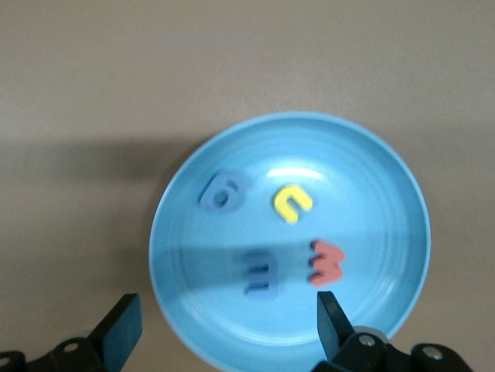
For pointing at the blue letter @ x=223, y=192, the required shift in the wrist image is up.
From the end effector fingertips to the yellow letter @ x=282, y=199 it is three inches.
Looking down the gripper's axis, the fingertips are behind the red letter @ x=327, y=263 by two inches.
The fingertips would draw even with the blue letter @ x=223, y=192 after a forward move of two inches.
